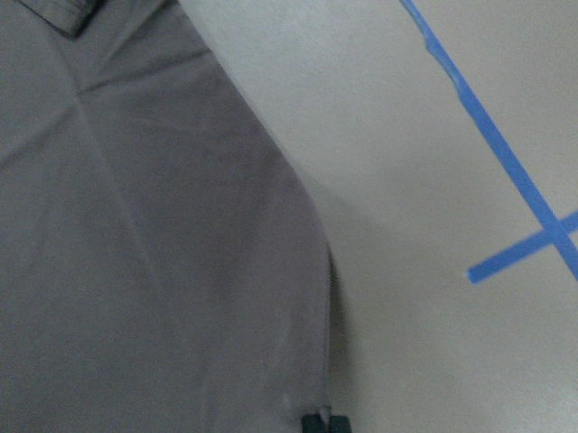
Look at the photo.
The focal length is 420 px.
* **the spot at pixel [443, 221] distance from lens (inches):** 11
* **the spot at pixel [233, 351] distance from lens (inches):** 11
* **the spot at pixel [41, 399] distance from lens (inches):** 12
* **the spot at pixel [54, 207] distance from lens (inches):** 13
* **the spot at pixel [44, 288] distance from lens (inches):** 12
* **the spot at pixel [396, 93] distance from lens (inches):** 11
